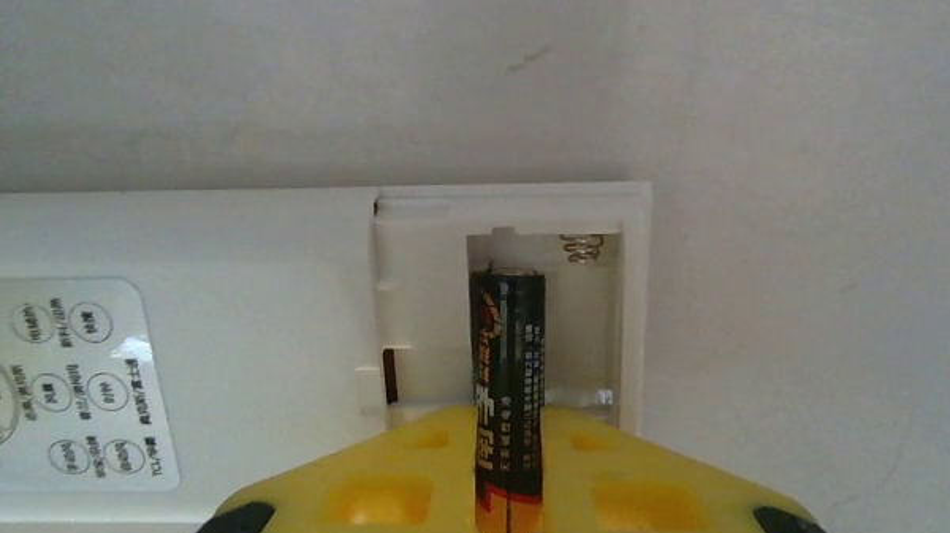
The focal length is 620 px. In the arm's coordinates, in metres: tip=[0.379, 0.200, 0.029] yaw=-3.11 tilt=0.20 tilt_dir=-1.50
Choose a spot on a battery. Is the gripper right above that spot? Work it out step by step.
Battery: at (509, 298)
Going straight down, the gripper lands at: (512, 437)
Gap right in the picture ≈ -0.001 m
Gap up in the picture ≈ 0.024 m
Picture right, in the arm's axes = (cos(yaw), sin(yaw)) = (cos(-3.11), sin(-3.11)) = (-1.000, -0.032)
Picture up, in the arm's axes = (-sin(yaw), cos(yaw)) = (0.032, -1.000)
Move = gap right * picture right + gap up * picture up = -0.001 * (-1.000, -0.032) + 0.024 * (0.032, -1.000) = (0.002, -0.024) m
Goal = tip + move = (0.379, 0.200) + (0.002, -0.024) = (0.381, 0.176) m
Distance to move = sqrt(0.002^2 + (-0.024)^2) = 0.024 m
Lined up (within 0.02 m)? 0.024 >= 0.02, so no
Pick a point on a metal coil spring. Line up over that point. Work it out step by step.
Metal coil spring: at (581, 247)
Going straight down, the gripper lands at: (512, 437)
Gap right in the picture ≈ 0.010 m
Gap up in the picture ≈ 0.028 m
Picture right, in the arm's axes = (cos(yaw), sin(yaw)) = (cos(-3.11), sin(-3.11)) = (-1.000, -0.032)
Picture up, in the arm's axes = (-sin(yaw), cos(yaw)) = (0.032, -1.000)
Move = gap right * picture right + gap up * picture up = 0.010 * (-1.000, -0.032) + 0.028 * (0.032, -1.000) = (-0.009, -0.028) m
Goal = tip + move = (0.379, 0.200) + (-0.009, -0.028) = (0.370, 0.172) m
Distance to move = sqrt((-0.009)^2 + (-0.028)^2) = 0.029 m
Already lined up (within 0.02 m)? 0.029 >= 0.02, so no
